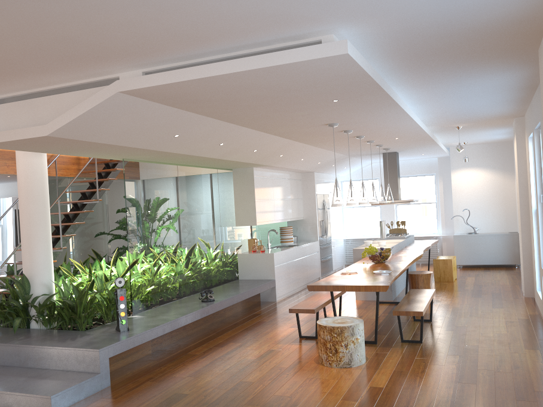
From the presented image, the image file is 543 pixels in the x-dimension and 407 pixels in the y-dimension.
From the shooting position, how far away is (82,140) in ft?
15.5

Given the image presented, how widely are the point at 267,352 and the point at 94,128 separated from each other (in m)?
2.94

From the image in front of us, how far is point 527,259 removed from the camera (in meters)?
7.97

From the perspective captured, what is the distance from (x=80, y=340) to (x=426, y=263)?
9410mm

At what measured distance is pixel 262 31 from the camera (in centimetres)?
342

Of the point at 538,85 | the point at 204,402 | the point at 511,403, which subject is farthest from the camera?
the point at 538,85

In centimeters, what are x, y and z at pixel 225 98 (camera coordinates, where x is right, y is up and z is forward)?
(-40, 90, 455)

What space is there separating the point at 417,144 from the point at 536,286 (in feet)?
10.4

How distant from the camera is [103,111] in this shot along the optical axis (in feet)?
14.1

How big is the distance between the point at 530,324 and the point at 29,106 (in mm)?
5921

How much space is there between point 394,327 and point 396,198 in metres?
4.35

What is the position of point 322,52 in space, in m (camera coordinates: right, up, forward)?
(0.33, 0.98, 3.45)

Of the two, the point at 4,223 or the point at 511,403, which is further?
the point at 4,223

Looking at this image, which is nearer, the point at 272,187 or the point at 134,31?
the point at 134,31

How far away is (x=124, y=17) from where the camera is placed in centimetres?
303

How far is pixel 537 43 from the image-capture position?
13.4ft

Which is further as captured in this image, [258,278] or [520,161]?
[258,278]

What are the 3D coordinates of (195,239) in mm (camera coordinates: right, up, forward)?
(-1128, -531, 7831)

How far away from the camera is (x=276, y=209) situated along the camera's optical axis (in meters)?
9.80

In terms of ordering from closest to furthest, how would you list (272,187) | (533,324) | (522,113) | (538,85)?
1. (538,85)
2. (533,324)
3. (522,113)
4. (272,187)

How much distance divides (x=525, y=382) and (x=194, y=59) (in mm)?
3735

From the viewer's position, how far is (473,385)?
439 cm

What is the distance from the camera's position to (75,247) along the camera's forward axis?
8.93 meters
